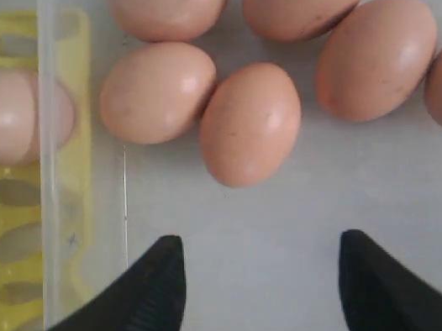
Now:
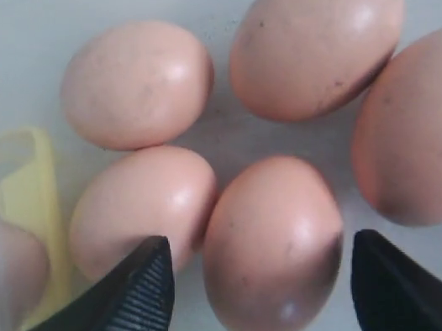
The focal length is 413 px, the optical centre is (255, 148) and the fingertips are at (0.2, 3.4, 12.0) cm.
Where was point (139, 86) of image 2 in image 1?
out of view
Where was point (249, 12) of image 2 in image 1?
out of view
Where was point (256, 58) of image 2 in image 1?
out of view
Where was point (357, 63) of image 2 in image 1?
[333, 6]
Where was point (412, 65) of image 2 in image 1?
[366, 14]
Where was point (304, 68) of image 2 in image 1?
[298, 2]
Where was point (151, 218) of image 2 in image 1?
[168, 92]
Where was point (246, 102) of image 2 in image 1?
[251, 20]
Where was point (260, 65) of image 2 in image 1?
out of view
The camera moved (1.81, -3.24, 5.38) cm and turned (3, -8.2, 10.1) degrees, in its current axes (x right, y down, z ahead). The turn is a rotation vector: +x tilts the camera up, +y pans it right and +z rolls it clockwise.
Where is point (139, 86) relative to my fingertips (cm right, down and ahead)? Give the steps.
Match in image 1: out of view, so can't triangulate
Depth: about 12.5 cm
Right of the camera = (x - centre x) * depth / focal length = (139 - 255) * 12.5 / 413 = -3.5 cm
Down from the camera = (y - centre y) * depth / focal length = (86 - 148) * 12.5 / 413 = -1.9 cm
From the fingertips = (right, down, depth) - fingertips = (-3.5, -1.9, 12.5) - (0.2, 3.4, 12.0) = (-3.7, -5.3, 0.5) cm
Between the fingers? no
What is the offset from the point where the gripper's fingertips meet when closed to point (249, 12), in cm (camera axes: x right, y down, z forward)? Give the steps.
Match in image 1: out of view, so can't triangulate
Depth: about 12.5 cm
Right of the camera = (x - centre x) * depth / focal length = (249 - 255) * 12.5 / 413 = -0.2 cm
Down from the camera = (y - centre y) * depth / focal length = (12 - 148) * 12.5 / 413 = -4.1 cm
From the fingertips = (right, down, depth) - fingertips = (-0.2, -4.1, 12.5) - (0.2, 3.4, 12.0) = (-0.4, -7.5, 0.5) cm
Between the fingers? no
